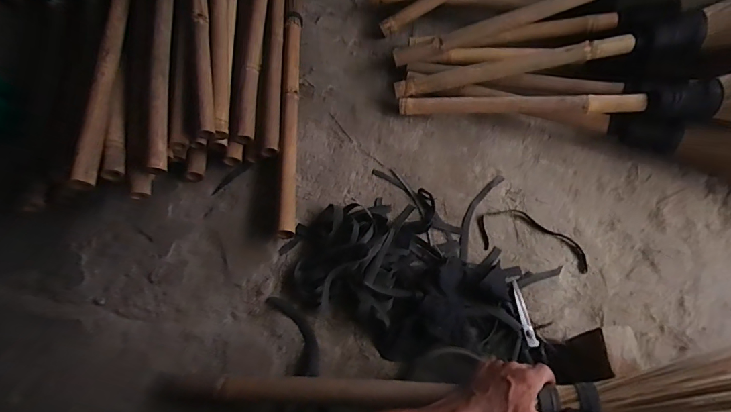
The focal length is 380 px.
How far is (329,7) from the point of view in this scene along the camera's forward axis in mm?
1086

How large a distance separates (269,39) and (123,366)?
2.491ft

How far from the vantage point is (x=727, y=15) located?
74.2 centimetres

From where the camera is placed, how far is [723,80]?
2.330 ft

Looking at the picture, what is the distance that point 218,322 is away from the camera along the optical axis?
0.690 metres

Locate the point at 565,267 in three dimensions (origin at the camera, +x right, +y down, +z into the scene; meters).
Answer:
(0.387, 0.119, 0.740)

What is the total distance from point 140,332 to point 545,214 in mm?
811

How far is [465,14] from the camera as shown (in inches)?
40.33

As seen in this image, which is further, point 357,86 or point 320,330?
point 357,86

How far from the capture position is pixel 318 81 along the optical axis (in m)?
0.941

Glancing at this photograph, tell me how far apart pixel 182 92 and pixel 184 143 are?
0.104 m

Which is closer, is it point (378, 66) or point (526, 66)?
point (526, 66)

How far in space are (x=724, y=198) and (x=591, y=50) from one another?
1.337 feet

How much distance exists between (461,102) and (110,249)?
77.5 centimetres

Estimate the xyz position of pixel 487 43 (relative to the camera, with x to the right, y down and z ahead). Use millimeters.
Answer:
(289, -384, 905)

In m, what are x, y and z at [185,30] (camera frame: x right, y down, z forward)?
(-0.370, -0.360, 0.787)

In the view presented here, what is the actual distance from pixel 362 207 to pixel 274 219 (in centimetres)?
17.4

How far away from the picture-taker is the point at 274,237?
74.2cm

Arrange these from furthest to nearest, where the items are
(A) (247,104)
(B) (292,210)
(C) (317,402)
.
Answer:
1. (A) (247,104)
2. (B) (292,210)
3. (C) (317,402)

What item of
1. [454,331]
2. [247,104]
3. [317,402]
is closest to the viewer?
[317,402]

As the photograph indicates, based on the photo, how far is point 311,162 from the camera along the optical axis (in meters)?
0.837

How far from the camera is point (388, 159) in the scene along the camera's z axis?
0.847 m

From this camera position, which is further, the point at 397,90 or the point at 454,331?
the point at 397,90
